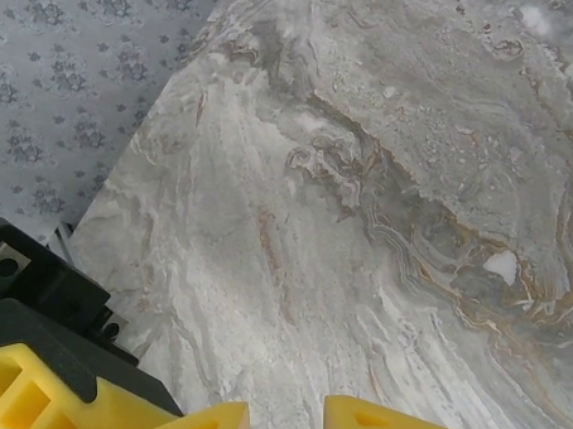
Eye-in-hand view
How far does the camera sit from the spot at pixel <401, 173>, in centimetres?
It's roughly 37.5 centimetres from the lens.
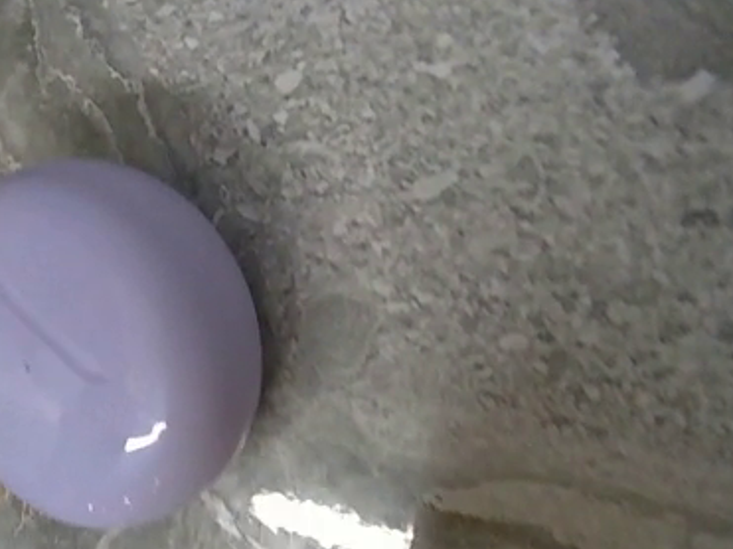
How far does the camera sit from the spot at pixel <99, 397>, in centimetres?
It's roughly 9.0 centimetres from the lens.
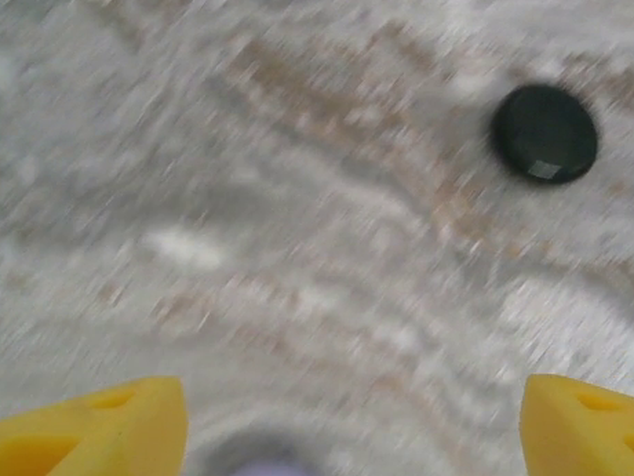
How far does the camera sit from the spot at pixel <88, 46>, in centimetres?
It's roughly 23.5 centimetres from the lens.
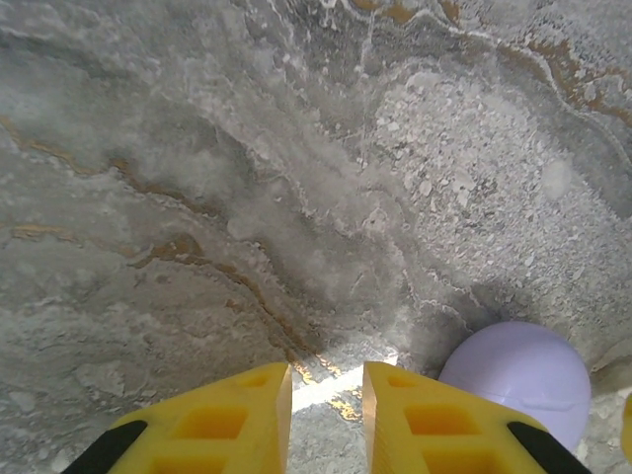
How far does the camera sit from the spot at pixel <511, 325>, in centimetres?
It's roughly 11.2 centimetres from the lens.
